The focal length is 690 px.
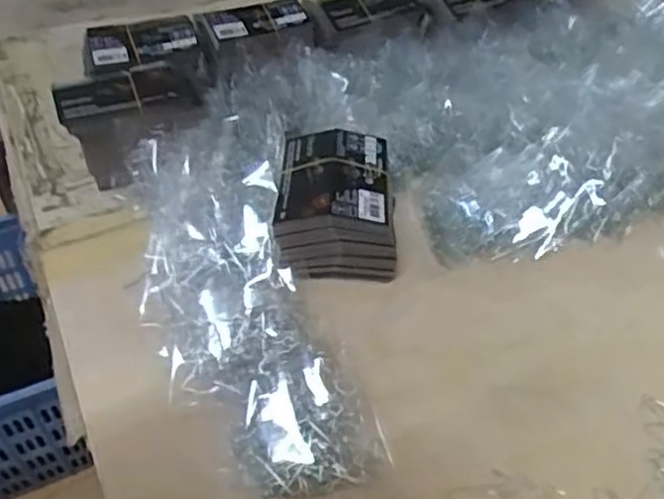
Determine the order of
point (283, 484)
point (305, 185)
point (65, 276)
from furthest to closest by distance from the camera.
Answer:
1. point (65, 276)
2. point (305, 185)
3. point (283, 484)

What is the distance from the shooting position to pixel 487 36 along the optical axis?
64.1 centimetres

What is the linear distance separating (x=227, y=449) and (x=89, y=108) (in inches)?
11.81

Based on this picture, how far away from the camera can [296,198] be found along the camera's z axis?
1.518ft

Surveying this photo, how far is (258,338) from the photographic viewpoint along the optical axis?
43.2 cm

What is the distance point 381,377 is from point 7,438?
0.792 metres

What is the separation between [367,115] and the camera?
0.565 metres

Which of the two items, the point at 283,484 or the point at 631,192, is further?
the point at 631,192

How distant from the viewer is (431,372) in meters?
0.438

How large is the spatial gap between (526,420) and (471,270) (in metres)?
0.124

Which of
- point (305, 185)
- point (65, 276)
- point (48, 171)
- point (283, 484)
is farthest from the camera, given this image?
point (48, 171)

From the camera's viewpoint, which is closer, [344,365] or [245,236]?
[344,365]

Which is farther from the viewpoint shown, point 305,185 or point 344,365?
point 305,185

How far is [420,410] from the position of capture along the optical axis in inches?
16.42

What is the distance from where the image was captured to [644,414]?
1.350 feet

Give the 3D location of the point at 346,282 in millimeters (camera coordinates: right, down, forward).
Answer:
(10, 23, 490)

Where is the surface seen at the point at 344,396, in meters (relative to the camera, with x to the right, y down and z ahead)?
(0.007, 0.086, 0.410)

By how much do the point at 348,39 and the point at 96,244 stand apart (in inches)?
11.99

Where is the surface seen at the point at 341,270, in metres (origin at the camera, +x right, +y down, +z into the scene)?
(0.007, 0.014, 0.479)

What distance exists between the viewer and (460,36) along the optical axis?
25.68 inches

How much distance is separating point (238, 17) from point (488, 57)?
241 millimetres

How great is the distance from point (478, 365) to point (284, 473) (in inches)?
5.52

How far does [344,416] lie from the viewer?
401mm
